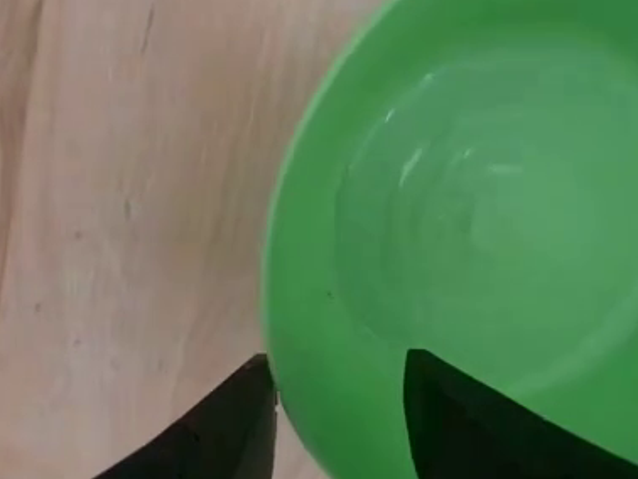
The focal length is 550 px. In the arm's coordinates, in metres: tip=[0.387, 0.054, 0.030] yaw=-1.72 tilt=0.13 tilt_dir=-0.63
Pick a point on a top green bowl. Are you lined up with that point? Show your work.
Top green bowl: pixel (547, 199)
Spot straight below the gripper: (331, 361)
Gap right in the image ≈ 0.050 m
Gap up in the image ≈ 0.033 m
Image right, in the arm's axes = (cos(yaw), sin(yaw)) = (cos(-1.72), sin(-1.72)) = (-0.149, -0.989)
Image up, in the arm's axes = (-sin(yaw), cos(yaw)) = (0.989, -0.149)
Move = gap right · image right + gap up · image up = 0.050 · (-0.149, -0.989) + 0.033 · (0.989, -0.149) = (0.025, -0.054) m
Goal = tip + move = (0.387, 0.054) + (0.025, -0.054) = (0.412, 0.000) m
Distance to move = √(0.025² + (-0.054)²) = 0.060 m
Lined up (within 0.02 m)? 0.060 ≥ 0.02, so no
